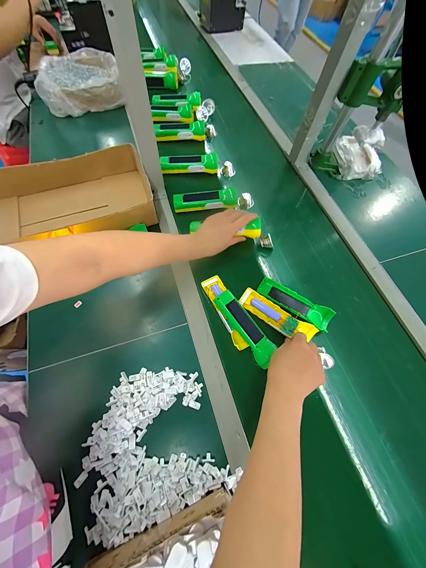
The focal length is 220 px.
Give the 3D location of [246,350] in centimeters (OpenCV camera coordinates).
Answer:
(6.7, 13.2, 42.8)

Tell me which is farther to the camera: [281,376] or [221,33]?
[221,33]

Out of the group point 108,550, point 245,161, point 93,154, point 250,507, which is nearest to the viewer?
point 250,507

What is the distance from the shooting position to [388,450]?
368 mm

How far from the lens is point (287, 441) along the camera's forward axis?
265mm

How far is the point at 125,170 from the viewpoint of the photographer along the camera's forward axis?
580 millimetres

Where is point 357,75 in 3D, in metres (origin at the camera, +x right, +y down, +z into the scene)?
(0.305, -0.440, 0.457)

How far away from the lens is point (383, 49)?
425 mm

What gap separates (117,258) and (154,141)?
1.147 ft

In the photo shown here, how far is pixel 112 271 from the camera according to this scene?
336 millimetres

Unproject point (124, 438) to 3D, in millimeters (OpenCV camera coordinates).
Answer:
(-142, 246, 345)

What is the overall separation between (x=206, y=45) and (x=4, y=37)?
76.9 centimetres

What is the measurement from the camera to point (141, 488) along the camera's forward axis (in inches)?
12.77

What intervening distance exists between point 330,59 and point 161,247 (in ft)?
1.746

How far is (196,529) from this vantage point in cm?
29.4

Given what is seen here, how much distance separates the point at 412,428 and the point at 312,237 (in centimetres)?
61.0

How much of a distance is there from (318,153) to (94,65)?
0.802 m

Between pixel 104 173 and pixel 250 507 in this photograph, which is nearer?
pixel 250 507

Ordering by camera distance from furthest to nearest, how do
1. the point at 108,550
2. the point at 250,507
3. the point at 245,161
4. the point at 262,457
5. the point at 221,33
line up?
the point at 221,33 → the point at 245,161 → the point at 108,550 → the point at 262,457 → the point at 250,507

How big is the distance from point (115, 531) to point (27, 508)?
17.5 cm

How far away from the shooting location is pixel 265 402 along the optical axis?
31.1cm

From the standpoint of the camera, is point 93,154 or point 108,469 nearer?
point 108,469

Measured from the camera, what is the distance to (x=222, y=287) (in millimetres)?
468
